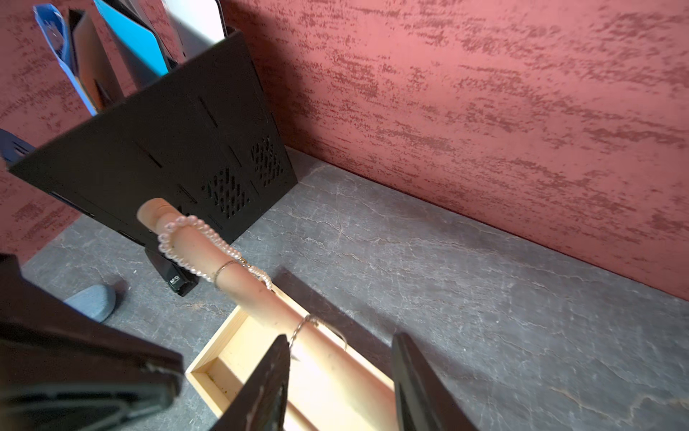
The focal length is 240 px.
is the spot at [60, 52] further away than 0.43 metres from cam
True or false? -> False
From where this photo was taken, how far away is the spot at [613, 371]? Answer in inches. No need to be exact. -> 12 inches
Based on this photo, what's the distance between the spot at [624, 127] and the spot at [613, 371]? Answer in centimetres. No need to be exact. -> 28 centimetres
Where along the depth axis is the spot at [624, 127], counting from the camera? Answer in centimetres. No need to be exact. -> 23 centimetres
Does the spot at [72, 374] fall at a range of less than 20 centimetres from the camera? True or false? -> True
